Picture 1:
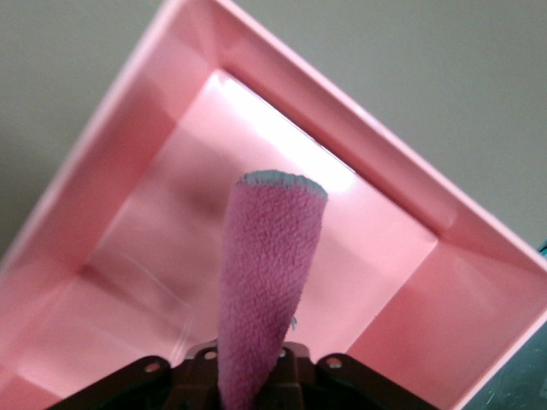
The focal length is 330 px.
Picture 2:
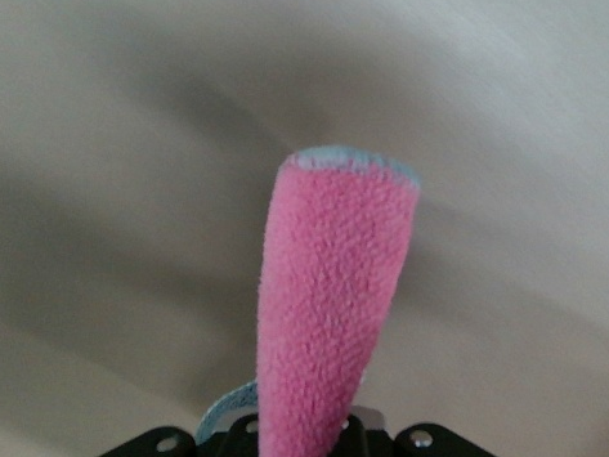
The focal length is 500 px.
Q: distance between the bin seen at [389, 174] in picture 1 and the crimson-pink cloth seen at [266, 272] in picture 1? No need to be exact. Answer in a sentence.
As the crow flies, the bin seen at [389, 174] in picture 1 to the crimson-pink cloth seen at [266, 272] in picture 1 is 15 cm.
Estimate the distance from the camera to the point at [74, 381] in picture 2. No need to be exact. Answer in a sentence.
The z-distance from the camera to the point at [74, 381] in picture 2 is 24 cm.
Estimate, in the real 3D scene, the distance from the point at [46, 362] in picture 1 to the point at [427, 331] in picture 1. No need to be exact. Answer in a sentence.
The straight-line distance between the point at [46, 362] in picture 1 and the point at [427, 331] in picture 1 is 30 cm.
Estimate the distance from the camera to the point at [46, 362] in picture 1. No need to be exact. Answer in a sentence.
The point at [46, 362] in picture 1 sits 26 cm from the camera.
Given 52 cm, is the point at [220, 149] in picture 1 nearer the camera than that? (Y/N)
Y
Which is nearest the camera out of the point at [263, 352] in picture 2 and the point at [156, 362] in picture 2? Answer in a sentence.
Comparing how far the point at [263, 352] in picture 2 and the point at [156, 362] in picture 2 are from the camera, the nearer is the point at [263, 352] in picture 2.
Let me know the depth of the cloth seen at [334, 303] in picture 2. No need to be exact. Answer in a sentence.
The estimated depth of the cloth seen at [334, 303] in picture 2 from the camera is 12 cm.
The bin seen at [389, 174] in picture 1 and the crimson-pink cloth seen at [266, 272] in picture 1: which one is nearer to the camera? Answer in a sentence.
From the camera's viewpoint, the closer of the bin seen at [389, 174] in picture 1 and the crimson-pink cloth seen at [266, 272] in picture 1 is the crimson-pink cloth.
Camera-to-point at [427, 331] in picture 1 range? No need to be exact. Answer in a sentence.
By my estimate, the point at [427, 331] in picture 1 is 23 cm from the camera.
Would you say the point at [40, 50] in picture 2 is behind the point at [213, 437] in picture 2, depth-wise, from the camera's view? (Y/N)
Y
